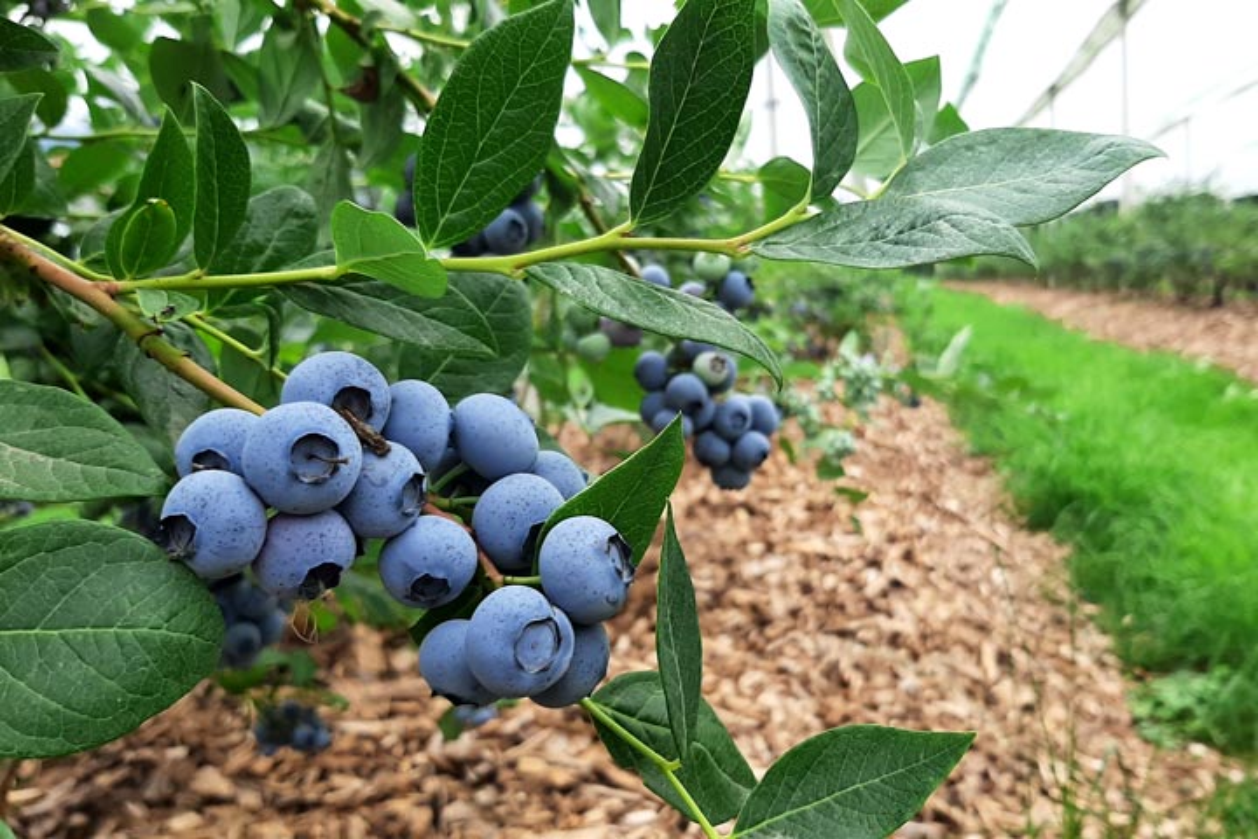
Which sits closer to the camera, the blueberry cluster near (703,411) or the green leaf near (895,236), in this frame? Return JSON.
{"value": "green leaf"}

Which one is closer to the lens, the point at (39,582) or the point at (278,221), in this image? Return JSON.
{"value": "point at (39,582)"}

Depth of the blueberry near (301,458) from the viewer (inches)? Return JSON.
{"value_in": 8.3}

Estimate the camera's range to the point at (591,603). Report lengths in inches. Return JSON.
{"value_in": 8.6}

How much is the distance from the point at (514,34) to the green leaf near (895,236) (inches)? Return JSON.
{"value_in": 2.7}

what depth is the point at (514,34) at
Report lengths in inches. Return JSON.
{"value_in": 8.9}

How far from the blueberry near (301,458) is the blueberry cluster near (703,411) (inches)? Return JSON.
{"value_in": 11.0}

